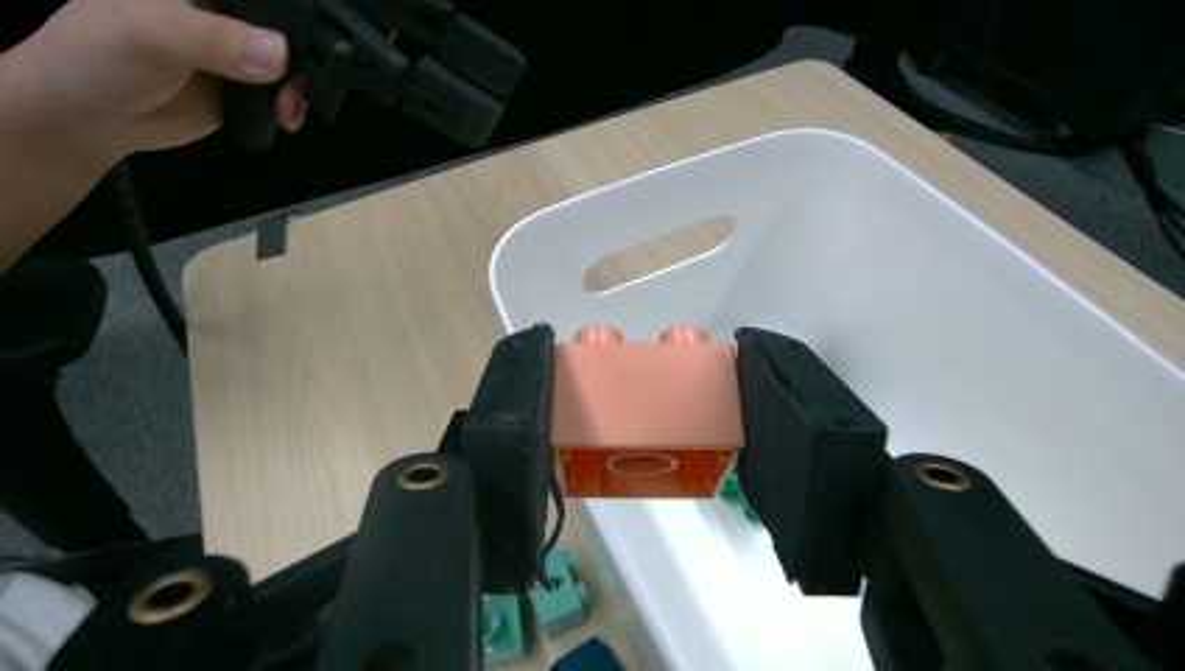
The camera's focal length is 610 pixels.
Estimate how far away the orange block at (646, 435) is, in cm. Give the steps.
True size ~ 2.6 cm
Opposite edges: (646, 342), (646, 496)
Size in pixels = 496 - 342 = 154 px
Depth = focal length * true size / size in pixels = 610 * 2.6 / 154 = 10.3 cm
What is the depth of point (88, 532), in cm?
45.9
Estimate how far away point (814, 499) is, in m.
0.072
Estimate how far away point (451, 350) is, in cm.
39.1
